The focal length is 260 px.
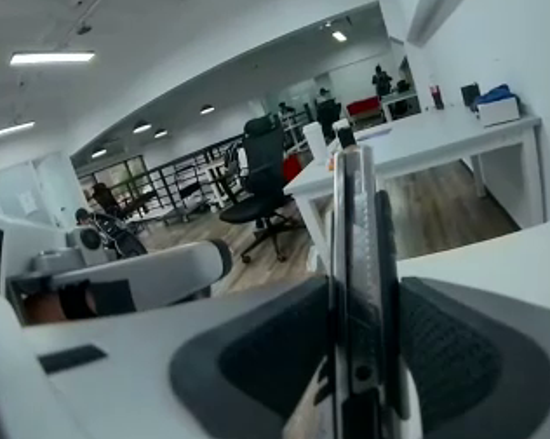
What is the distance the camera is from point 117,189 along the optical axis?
18.045 feet

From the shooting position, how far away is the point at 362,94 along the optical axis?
3.811m

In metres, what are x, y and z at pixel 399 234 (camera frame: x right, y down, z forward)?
(0.854, 0.135, 1.730)

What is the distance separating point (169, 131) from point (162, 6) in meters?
2.351

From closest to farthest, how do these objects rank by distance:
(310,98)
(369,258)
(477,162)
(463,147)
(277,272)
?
1. (369,258)
2. (463,147)
3. (477,162)
4. (277,272)
5. (310,98)

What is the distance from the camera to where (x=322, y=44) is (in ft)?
11.719

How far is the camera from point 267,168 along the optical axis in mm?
2205

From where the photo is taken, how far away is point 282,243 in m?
2.449

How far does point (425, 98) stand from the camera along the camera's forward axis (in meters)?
2.586

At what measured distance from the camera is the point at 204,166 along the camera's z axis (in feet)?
13.844

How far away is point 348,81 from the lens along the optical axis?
3.788 metres

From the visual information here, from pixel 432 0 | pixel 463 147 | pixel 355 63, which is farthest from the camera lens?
pixel 355 63

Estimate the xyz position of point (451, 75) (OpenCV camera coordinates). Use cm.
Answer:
(130.2, -105.7, 146.1)

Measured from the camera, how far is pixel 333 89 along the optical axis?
3.952 meters

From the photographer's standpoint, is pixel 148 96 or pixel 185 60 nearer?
pixel 185 60

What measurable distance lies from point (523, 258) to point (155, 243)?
4.439m

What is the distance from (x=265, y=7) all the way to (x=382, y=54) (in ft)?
6.484

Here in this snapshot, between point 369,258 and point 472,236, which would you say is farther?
point 472,236

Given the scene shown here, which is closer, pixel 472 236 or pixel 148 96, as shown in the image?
pixel 472 236

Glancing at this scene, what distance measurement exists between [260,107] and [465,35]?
3.755 meters

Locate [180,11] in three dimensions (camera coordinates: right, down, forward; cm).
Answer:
(-174.1, -308.6, 341.9)

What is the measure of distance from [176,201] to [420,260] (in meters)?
5.049

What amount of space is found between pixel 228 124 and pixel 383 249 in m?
5.027
